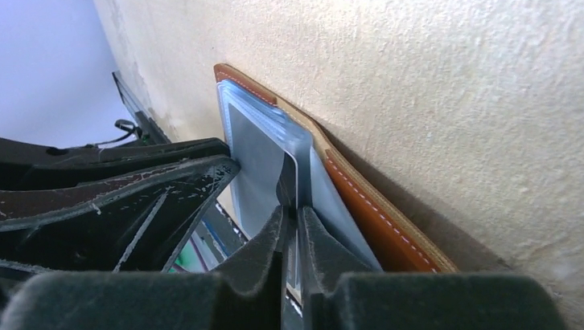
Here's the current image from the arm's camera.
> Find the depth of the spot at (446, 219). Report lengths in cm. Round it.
approx. 9 centimeters
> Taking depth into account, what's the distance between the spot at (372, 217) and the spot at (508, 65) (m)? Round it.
approx. 0.05 meters
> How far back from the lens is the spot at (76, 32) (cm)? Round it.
approx. 62 centimeters
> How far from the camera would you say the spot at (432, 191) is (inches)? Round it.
approx. 4 inches
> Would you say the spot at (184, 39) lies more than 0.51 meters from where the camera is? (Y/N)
N
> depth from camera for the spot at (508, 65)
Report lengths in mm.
approx. 64 millimeters
